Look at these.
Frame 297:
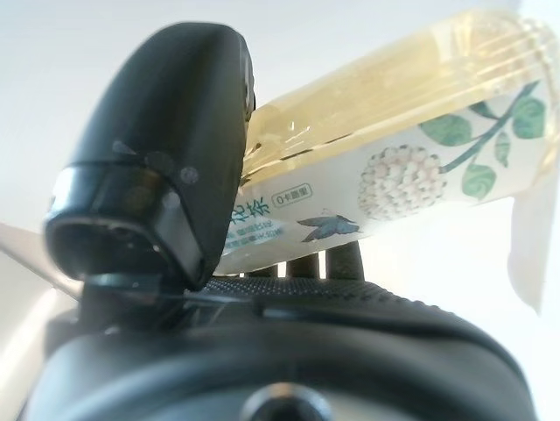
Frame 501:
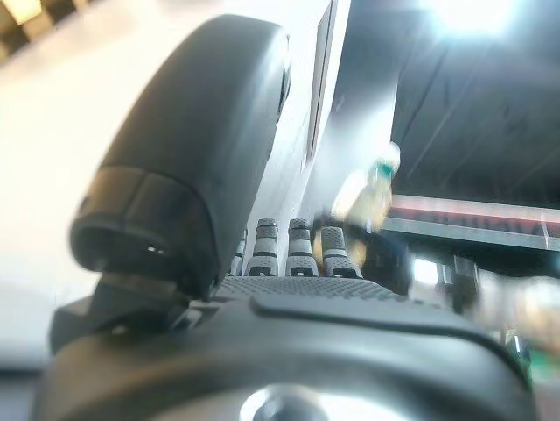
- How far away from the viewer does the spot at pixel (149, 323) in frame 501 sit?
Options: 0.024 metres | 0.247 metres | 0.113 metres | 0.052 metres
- 0.052 metres
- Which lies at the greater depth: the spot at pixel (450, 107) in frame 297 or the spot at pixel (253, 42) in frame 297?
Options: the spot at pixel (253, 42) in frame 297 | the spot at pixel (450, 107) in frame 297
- the spot at pixel (253, 42) in frame 297
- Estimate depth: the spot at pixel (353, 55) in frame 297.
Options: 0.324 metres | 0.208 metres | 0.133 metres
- 0.208 metres
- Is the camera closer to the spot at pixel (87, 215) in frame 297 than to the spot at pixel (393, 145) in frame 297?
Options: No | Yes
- Yes
